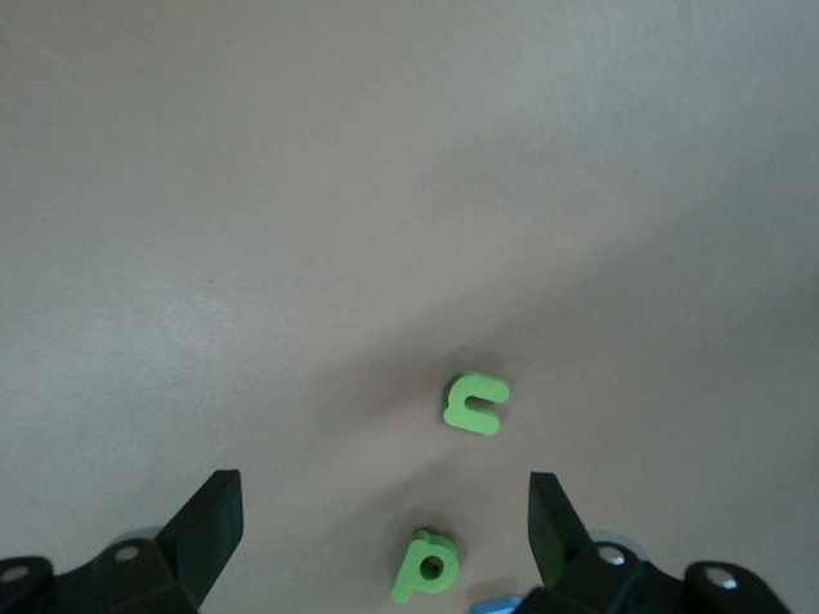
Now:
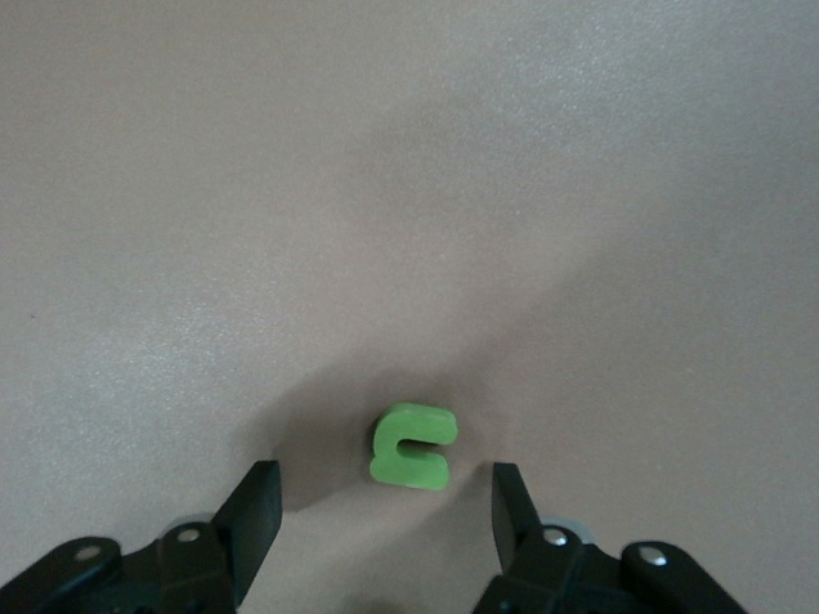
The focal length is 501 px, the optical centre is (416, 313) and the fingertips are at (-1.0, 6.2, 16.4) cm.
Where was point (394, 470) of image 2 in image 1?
[460, 417]
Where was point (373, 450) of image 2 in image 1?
[446, 402]
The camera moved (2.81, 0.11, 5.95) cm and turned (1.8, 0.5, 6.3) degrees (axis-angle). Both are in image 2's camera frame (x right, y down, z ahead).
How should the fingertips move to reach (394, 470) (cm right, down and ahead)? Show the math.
Same point in image 1: (460, 417)
Lens distortion: small
Without the rotation = (460, 417) rotated by (-1.8, -0.5, -6.3) degrees = (468, 428)
Shift in x = 468 − 394 = 74 px
Pixels from centre = 468 − 416 = 52 px
Depth = (focal length × move right − pixels from centre × move ahead) / shift = (501 × 2.81 − 52 × 5.95) / 74 = (1407.81 − 309.4) / 74 = 1098.41 / 74 = 14.8 cm
Right of the camera = (x − centre x) × depth / focal length = (394 − 416) × 14.8 / 501 = -0.6 cm
Down from the camera = (y − centre y) × depth / focal length = (470 − 313) × 14.8 / 501 = 4.6 cm
From the fingertips = (right, down, depth) − fingertips = (-0.6, 4.6, 14.8) − (-1.0, 6.2, 16.4) = (0.4, -1.6, -1.6) cm
Would the fingertips close on that exact spot? maybe
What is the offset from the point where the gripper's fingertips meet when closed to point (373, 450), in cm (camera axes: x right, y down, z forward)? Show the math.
Same point in image 1: (446, 402)
Lens distortion: small
Without the rotation = (446, 402) rotated by (-1.8, -0.5, -6.3) degrees = (452, 415)
Shift in x = 452 − 373 = 79 px
Pixels from centre = 452 − 416 = 36 px
Depth = (focal length × move right − pixels from centre × move ahead) / shift = (501 × 2.81 − 36 × 5.95) / 79 = (1407.81 − 214.2) / 79 = 1193.61 / 79 = 15.1 cm
Right of the camera = (x − centre x) × depth / focal length = (373 − 416) × 15.1 / 501 = -1.3 cm
Down from the camera = (y − centre y) × depth / focal length = (450 − 313) × 15.1 / 501 = 4.1 cm
From the fingertips = (right, down, depth) − fingertips = (-1.3, 4.1, 15.1) − (-1.0, 6.2, 16.4) = (-0.3, -2.1, -1.3) cm
Would the fingertips close on that exact spot? no
